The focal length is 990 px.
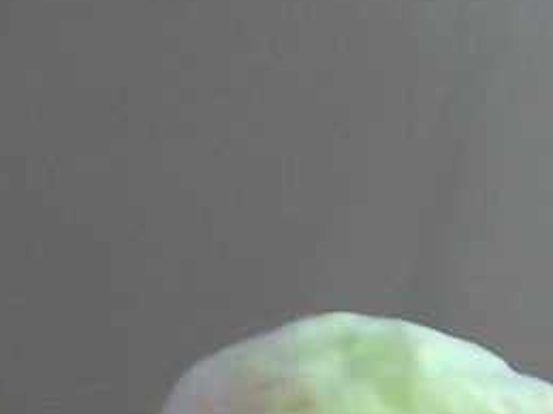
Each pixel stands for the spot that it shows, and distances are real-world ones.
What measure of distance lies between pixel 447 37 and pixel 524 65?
2.4 centimetres

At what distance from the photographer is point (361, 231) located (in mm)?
281

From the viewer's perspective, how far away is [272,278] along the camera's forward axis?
279 millimetres

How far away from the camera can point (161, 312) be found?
278 mm

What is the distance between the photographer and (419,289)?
0.28 meters

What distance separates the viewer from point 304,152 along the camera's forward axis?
0.928 feet

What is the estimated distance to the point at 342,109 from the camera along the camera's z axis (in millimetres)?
284

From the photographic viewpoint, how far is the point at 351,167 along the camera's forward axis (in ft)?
0.93

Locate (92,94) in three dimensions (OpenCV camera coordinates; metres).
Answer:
(-0.053, -0.032, 0.283)

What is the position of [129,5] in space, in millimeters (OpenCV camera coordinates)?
(-43, -59, 286)

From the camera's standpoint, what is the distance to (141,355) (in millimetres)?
276

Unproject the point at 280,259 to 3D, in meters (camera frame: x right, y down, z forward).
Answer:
(0.001, 0.015, 0.280)

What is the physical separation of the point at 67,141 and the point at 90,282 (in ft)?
0.13

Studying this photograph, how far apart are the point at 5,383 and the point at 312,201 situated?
9.9cm

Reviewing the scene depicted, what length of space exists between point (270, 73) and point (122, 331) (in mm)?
85

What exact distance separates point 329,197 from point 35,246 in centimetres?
8.5

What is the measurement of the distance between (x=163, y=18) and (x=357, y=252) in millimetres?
88

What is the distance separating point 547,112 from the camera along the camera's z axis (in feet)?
0.94
